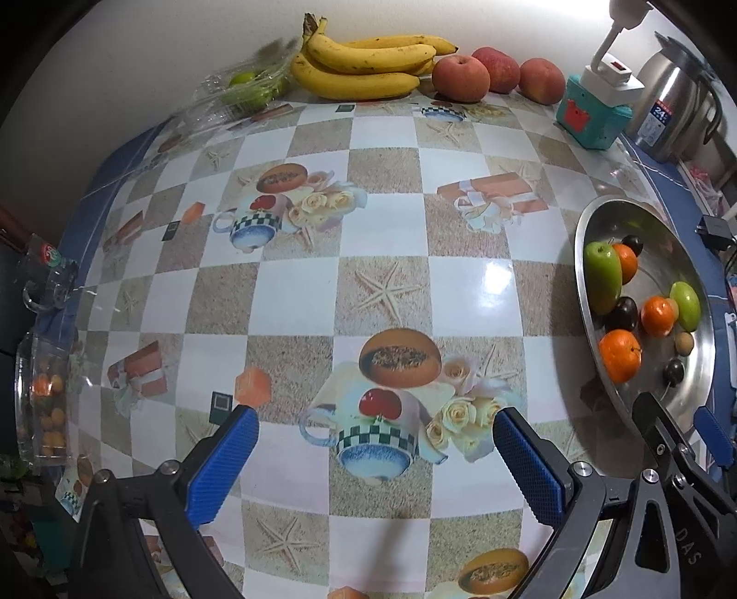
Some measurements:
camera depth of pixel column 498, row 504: 15 cm
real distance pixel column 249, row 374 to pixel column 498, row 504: 20 cm
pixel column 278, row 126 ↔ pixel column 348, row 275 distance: 23 cm
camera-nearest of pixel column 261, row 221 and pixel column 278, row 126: pixel column 261, row 221
